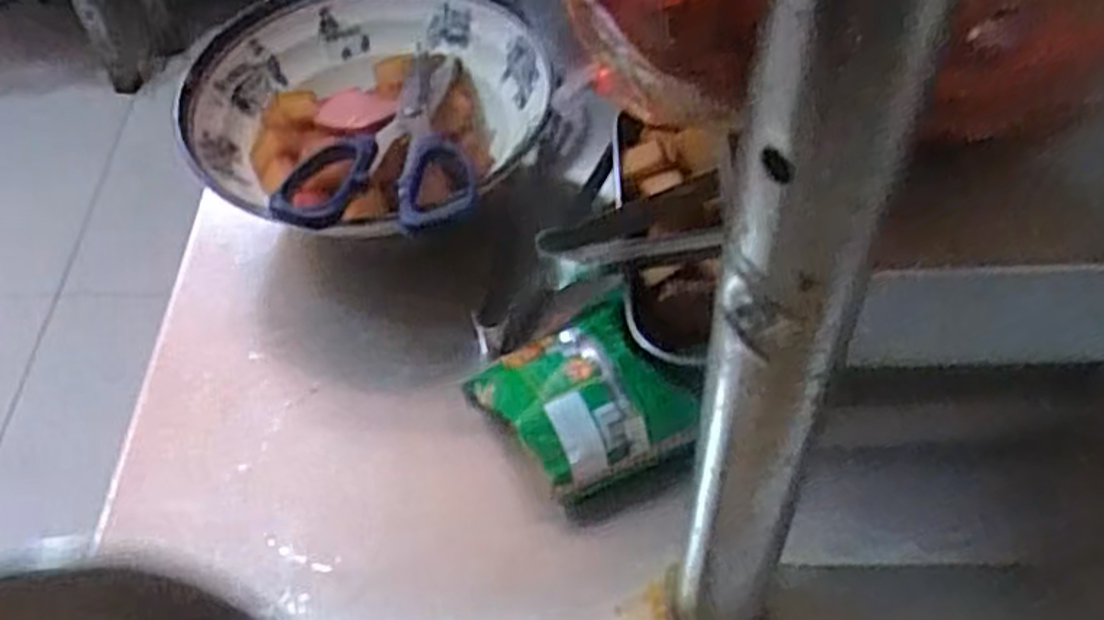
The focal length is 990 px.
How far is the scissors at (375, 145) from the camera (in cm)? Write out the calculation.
Edges: (281, 221), (458, 60)
True size across the view ~ 12.5 cm
Apparent size = sqrt((458 - 281)**2 + (221 - 60)**2) = 239 px
Distance from the camera = focal length * true size / apparent size = 990 * 12.5 / 239 = 51.8 cm
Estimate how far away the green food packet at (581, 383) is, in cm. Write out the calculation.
Edges: (538, 464), (699, 368)
True size across the view ~ 8.8 cm
Apparent size = sqrt((699 - 538)**2 + (464 - 368)**2) = 187 px
Distance from the camera = focal length * true size / apparent size = 990 * 8.8 / 187 = 46.6 cm
